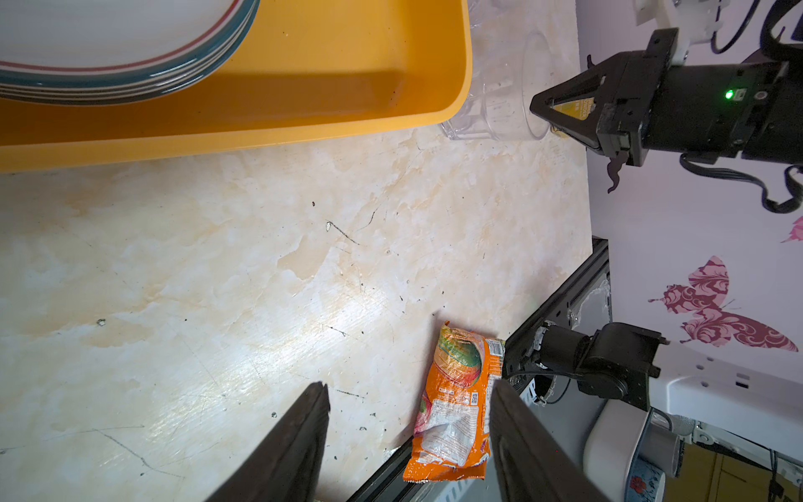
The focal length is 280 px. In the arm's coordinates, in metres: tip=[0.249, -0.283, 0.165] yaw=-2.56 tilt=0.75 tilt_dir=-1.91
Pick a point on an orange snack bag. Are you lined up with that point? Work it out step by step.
Orange snack bag: pixel (456, 391)
Going straight down, the gripper lands at: (281, 303)
Gap right in the picture ≈ 0.165 m
Gap up in the picture ≈ -0.109 m
Picture right, in the arm's axes = (cos(yaw), sin(yaw)) = (cos(-2.56), sin(-2.56)) = (-0.836, -0.549)
Picture up, in the arm's axes = (-sin(yaw), cos(yaw)) = (0.549, -0.836)
Move = gap right × picture right + gap up × picture up = 0.165 × (-0.836, -0.549) + (-0.109) × (0.549, -0.836) = (-0.198, 0.001) m
New position = tip + move = (0.249, -0.283) + (-0.198, 0.001) = (0.051, -0.282) m
Distance to move = √((-0.198)² + 0.001²) = 0.198 m
Lined up (within 0.02 m)? 0.198 ≥ 0.02, so no
